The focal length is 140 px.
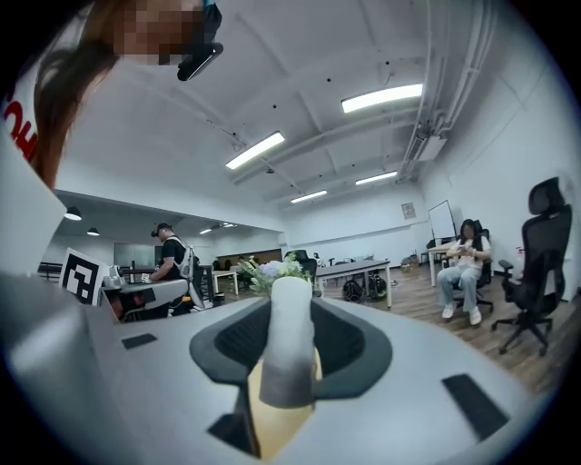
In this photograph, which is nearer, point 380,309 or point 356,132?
point 380,309

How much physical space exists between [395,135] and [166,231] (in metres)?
4.772

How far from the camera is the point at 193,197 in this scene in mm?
2719

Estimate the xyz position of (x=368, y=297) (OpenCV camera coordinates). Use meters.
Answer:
(1.540, 1.331, 2.347)

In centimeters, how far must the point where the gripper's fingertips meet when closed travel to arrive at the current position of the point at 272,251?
601.5

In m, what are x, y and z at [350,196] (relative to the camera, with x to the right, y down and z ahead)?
(2.263, -1.281, 4.813)

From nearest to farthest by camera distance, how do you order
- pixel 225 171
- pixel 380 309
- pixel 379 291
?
pixel 380 309 < pixel 379 291 < pixel 225 171

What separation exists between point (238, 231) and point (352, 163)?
5571 millimetres

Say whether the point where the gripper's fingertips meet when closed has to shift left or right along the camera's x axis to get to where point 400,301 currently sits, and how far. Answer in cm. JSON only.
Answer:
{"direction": "right", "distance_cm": 185.8}

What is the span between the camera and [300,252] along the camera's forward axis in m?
1.802

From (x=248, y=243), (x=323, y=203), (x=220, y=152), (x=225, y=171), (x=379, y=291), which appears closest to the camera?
(x=379, y=291)

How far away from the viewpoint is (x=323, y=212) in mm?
5285

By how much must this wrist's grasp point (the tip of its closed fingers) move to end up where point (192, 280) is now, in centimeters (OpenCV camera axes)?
(-124.4, 58.1, 136.5)

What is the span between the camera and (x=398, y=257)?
4.000 m

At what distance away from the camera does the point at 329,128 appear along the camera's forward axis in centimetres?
247.4

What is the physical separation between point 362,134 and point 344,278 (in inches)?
162.18

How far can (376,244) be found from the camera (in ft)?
14.404

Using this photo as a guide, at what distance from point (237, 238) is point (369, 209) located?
587.2cm

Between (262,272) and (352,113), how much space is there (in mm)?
3242

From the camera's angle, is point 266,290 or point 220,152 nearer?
point 266,290

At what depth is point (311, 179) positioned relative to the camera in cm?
428.7

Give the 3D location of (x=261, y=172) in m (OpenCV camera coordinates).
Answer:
(-0.774, -1.573, 3.457)

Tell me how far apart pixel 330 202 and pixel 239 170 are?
348.6 centimetres

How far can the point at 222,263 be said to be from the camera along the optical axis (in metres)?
6.177

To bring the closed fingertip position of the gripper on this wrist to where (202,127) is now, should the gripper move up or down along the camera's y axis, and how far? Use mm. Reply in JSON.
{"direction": "up", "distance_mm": 2030}

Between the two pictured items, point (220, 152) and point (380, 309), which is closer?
point (380, 309)

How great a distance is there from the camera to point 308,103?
1.855m
